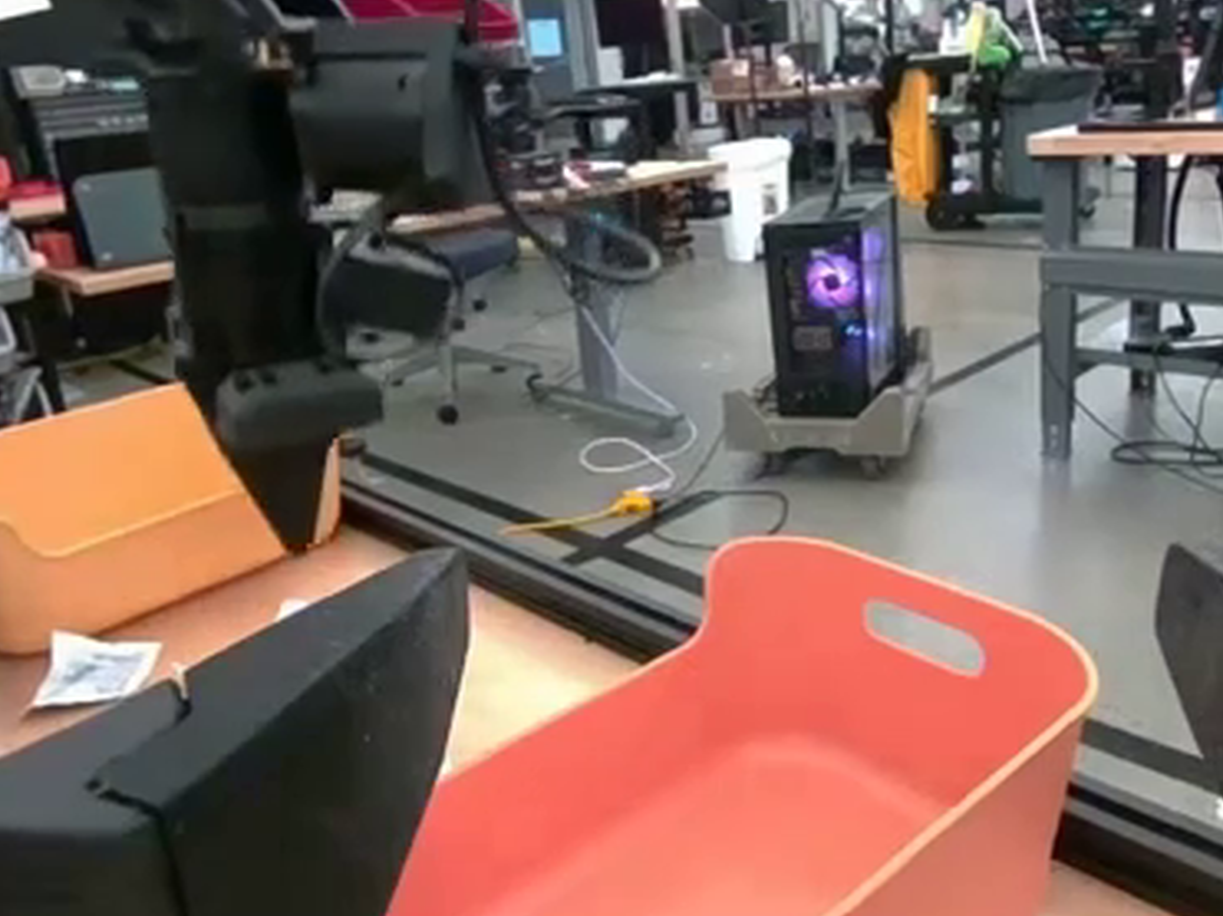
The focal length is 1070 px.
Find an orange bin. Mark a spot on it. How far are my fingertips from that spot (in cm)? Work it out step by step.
Where the fingertips would meet: at (810, 586), depth ≈ 10.9 cm
Orange bin: at (773, 825), depth ≈ 34.8 cm
Ahead = object depth − fingertip depth = 34.8 − 10.9 = 23.9 cm
Right of the fingertips ≈ 1.1 cm
Down from the fingertips ≈ 11.9 cm
Total distance = √(ahead² + right² + down²) = √(23.9² + 1.1² + 11.9²) = 26.7 cm
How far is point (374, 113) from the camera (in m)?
0.405
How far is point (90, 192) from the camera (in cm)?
203.2
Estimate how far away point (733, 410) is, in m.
2.717
